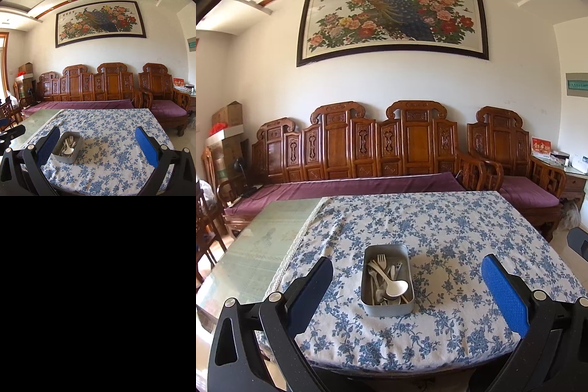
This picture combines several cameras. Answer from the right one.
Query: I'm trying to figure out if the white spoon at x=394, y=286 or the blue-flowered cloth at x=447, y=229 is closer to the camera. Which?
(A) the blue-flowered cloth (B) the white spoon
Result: (B) the white spoon
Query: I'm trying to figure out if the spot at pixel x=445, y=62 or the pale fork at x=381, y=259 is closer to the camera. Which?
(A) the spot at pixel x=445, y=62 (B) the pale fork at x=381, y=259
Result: (B) the pale fork at x=381, y=259
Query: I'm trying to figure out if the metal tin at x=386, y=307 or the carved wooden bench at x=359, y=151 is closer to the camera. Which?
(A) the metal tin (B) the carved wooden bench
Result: (A) the metal tin
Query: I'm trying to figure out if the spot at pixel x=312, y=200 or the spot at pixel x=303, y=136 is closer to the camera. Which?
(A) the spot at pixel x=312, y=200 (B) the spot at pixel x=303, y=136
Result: (A) the spot at pixel x=312, y=200
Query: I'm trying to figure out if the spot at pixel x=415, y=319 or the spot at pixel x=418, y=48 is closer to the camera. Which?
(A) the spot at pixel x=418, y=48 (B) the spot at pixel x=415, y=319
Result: (B) the spot at pixel x=415, y=319
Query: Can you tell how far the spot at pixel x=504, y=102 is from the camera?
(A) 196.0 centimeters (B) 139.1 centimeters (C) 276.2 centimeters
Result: (B) 139.1 centimeters
